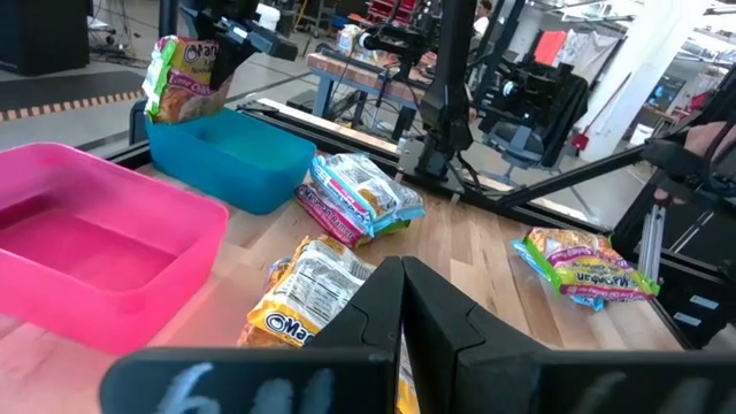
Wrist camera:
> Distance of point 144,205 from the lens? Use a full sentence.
Point 144,205 is at a depth of 337 mm.
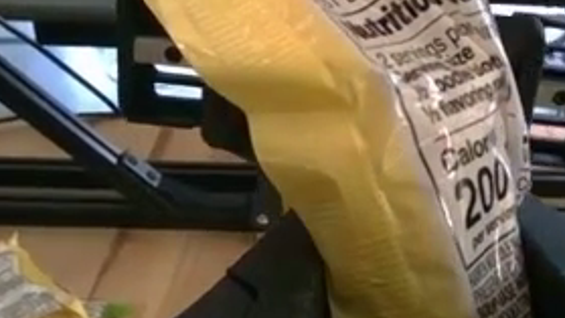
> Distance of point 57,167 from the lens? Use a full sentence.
Point 57,167 is at a depth of 600 mm.
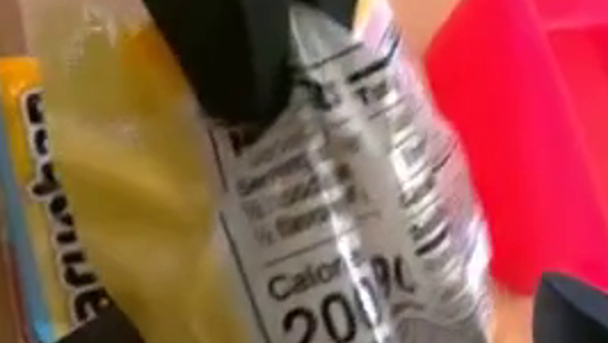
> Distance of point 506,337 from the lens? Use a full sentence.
Point 506,337 is at a depth of 266 mm.
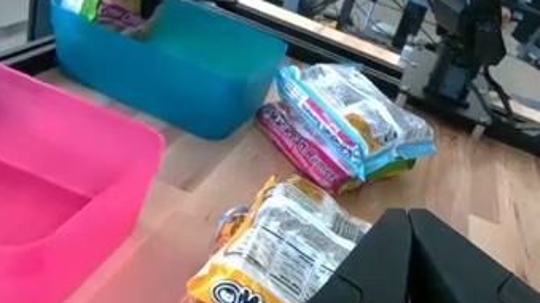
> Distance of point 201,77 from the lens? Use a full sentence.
Point 201,77 is at a depth of 420 mm.
